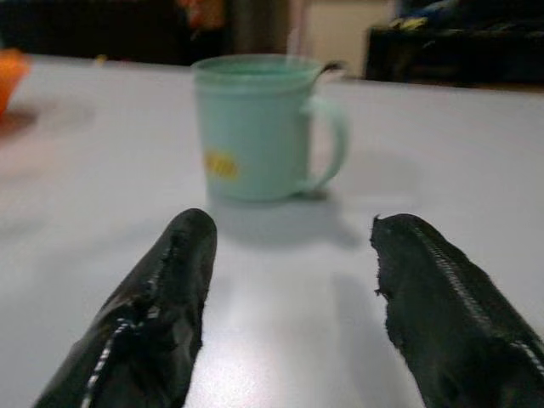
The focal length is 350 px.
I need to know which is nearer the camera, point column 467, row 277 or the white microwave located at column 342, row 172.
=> no white microwave in this image
